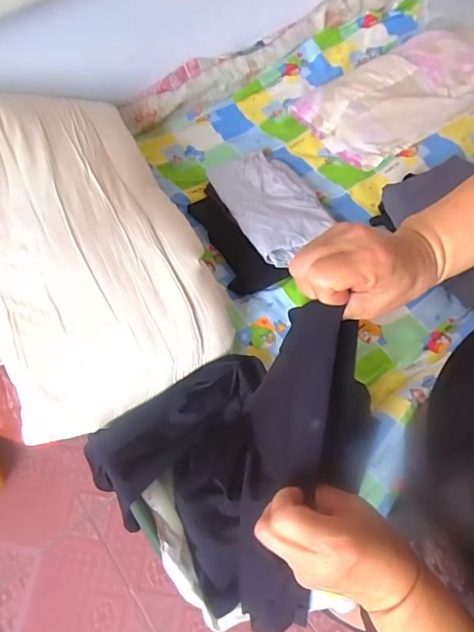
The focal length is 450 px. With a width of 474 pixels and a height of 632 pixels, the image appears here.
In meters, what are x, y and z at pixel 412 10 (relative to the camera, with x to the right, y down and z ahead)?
(0.481, -0.838, 1.327)

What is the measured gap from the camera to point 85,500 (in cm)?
112.8

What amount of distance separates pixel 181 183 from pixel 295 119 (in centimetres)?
34.6

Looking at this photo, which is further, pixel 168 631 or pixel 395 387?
pixel 168 631

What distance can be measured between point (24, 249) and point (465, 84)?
3.582ft

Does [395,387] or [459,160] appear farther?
[459,160]

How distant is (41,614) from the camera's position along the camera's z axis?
1000mm

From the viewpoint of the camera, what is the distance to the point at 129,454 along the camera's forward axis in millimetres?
662

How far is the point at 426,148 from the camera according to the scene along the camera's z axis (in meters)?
1.089

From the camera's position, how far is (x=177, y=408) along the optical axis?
0.727m

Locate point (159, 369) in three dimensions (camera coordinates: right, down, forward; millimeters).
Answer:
(-126, 88, 711)

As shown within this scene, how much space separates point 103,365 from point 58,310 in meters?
0.104

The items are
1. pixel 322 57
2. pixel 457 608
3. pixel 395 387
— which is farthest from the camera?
pixel 322 57

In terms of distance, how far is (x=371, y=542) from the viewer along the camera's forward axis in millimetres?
288

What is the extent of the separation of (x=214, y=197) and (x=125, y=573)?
0.928 meters

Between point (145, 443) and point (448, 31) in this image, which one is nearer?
point (145, 443)

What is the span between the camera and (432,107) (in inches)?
44.58

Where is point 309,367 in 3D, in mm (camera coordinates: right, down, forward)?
(54, 39, 332)

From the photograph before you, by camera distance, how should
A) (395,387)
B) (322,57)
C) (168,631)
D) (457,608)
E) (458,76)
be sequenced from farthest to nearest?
(322,57)
(458,76)
(168,631)
(395,387)
(457,608)

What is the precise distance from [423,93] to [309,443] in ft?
3.645

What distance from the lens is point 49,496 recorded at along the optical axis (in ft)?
3.883

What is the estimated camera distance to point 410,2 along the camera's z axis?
1324 mm

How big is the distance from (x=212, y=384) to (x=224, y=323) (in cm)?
10.7
